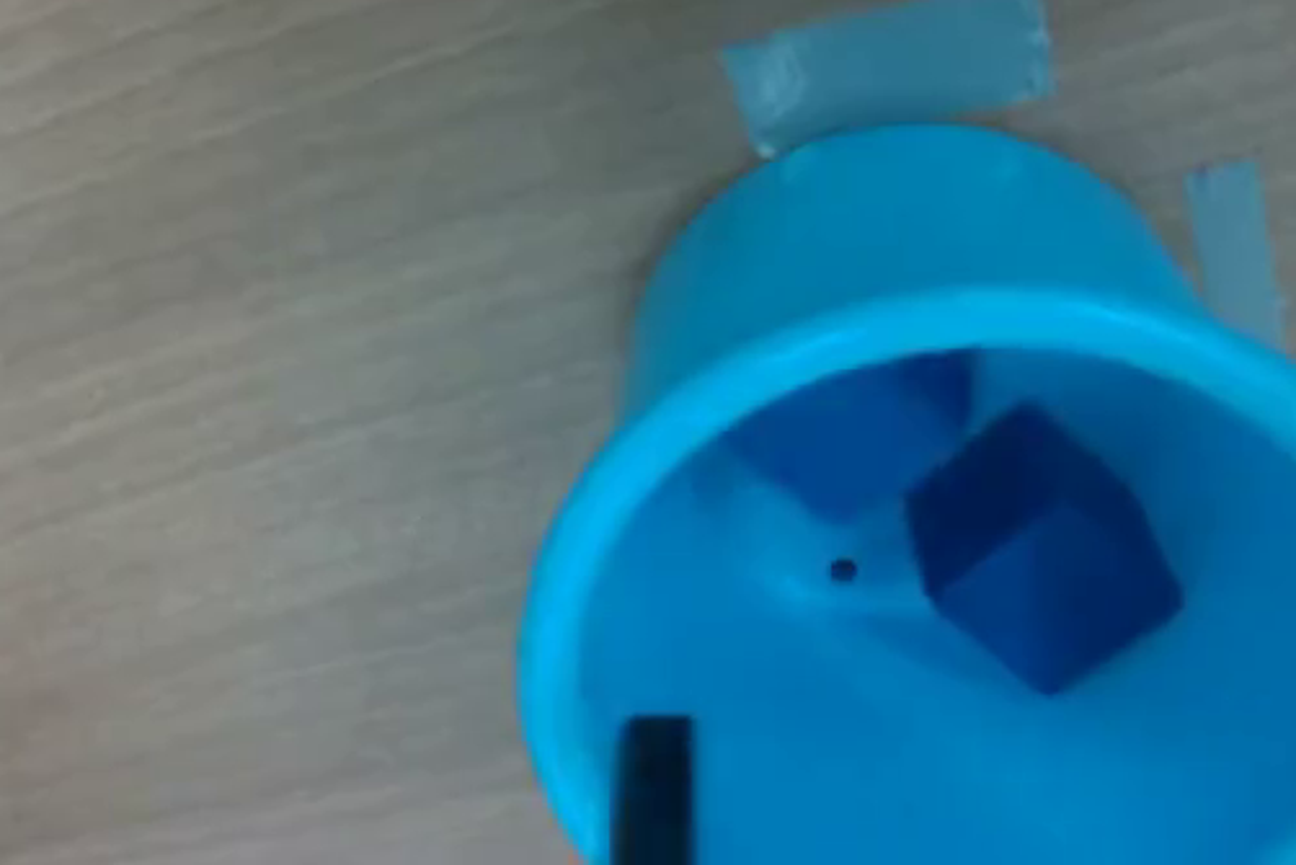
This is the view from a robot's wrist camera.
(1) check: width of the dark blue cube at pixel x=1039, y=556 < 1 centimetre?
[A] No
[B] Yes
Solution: A
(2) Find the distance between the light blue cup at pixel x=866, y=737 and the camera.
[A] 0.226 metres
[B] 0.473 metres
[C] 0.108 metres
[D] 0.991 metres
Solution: A
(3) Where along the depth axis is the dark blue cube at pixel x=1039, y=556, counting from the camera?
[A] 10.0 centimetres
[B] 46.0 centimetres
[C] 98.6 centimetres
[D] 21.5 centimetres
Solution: D
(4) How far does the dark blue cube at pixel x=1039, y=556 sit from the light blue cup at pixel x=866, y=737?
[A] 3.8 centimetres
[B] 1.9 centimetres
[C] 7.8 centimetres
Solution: A
